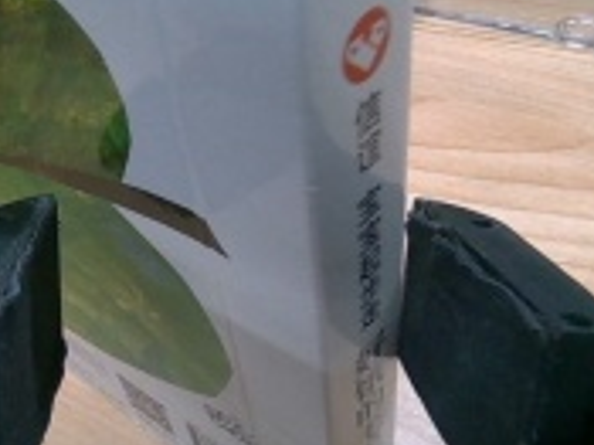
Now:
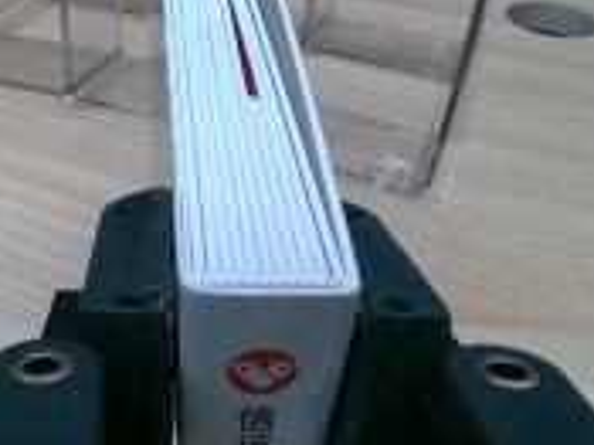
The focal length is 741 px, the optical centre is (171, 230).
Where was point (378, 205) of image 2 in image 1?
[576, 66]
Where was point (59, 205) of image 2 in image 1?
hidden
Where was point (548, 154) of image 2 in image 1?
out of view
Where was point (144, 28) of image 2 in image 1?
out of view
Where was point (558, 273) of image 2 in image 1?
out of view
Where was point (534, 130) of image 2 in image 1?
out of view
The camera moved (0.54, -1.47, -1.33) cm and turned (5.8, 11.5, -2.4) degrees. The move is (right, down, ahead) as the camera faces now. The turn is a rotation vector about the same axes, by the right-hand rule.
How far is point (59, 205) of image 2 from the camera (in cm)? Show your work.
Same point in image 1: hidden, so can't triangulate
Estimated depth ≈ 28.2 cm
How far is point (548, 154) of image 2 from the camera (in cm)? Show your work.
Same point in image 1: out of view, so can't triangulate
Estimated depth ≈ 30.6 cm
